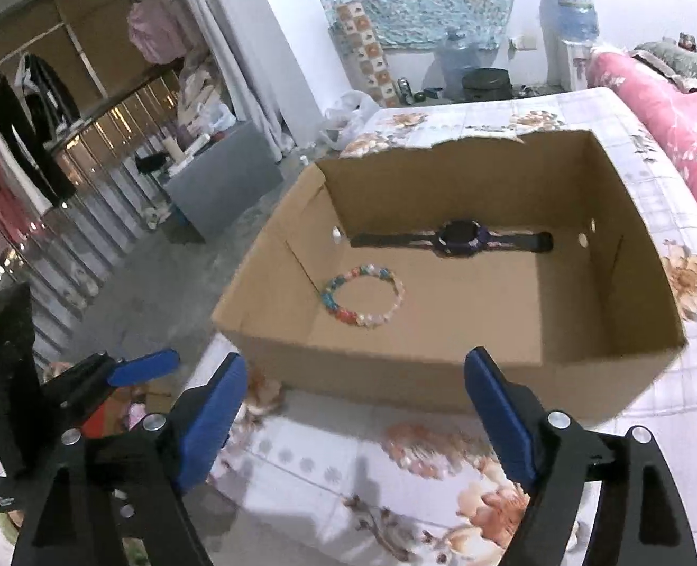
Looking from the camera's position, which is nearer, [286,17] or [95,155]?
[286,17]

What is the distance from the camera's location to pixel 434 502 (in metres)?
0.186

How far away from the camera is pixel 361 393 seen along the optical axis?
0.764 feet

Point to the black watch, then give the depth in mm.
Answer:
(457,238), 318 mm

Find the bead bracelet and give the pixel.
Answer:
[365,294]

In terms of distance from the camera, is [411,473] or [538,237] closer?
[411,473]

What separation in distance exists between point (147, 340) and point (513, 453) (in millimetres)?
1518

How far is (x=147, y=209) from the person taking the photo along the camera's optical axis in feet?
6.975

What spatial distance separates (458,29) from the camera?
4.685 feet

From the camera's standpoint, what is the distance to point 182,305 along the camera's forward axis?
1.297m

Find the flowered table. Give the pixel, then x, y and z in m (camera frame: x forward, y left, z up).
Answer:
(335,456), at (0.238, 0.011, -0.141)

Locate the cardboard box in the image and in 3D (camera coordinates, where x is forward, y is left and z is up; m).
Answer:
[410, 376], at (0.171, -0.034, -0.051)

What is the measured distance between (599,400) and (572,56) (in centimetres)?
192.4

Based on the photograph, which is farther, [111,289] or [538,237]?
[111,289]

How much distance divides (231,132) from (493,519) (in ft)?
5.529

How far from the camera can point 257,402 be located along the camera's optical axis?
0.298 meters

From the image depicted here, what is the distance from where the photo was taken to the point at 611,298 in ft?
0.646

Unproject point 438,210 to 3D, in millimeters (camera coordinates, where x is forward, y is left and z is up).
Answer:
(340, -98, 78)

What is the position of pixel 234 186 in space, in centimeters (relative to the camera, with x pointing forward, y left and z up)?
(153.2, 58.4, 48.3)

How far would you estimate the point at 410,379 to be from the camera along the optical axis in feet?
0.572

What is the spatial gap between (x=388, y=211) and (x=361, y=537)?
32.4 centimetres
